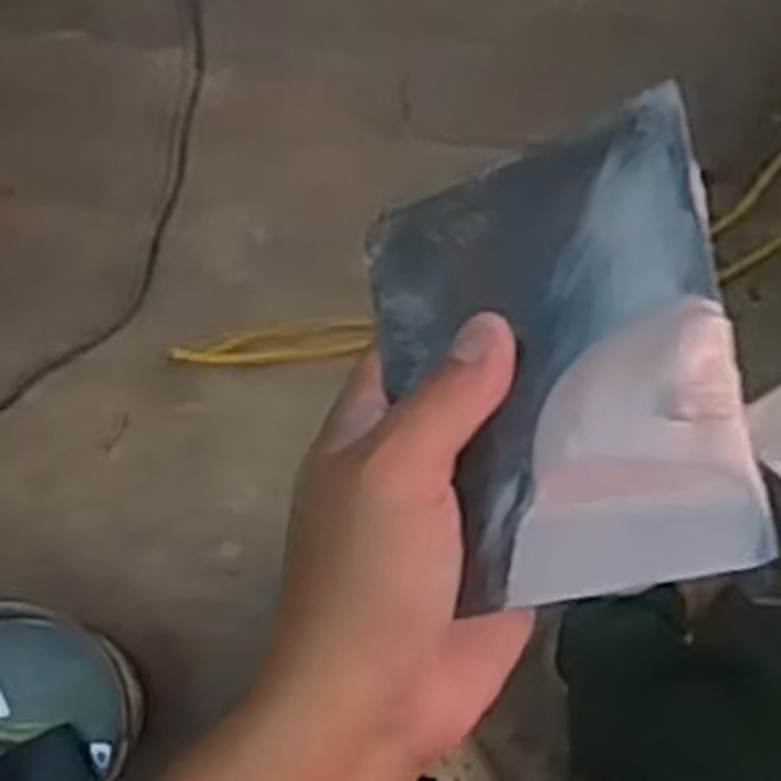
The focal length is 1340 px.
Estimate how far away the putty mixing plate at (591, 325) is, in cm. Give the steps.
Opposite edges: (526, 150), (619, 596)
Actual span ≈ 12.8 cm
Apparent span = sqrt((619 - 526)^2 + (596 - 150)^2) = 456 px
Distance = focal length * actual span / apparent span = 1340 * 12.8 / 456 = 37.6 cm
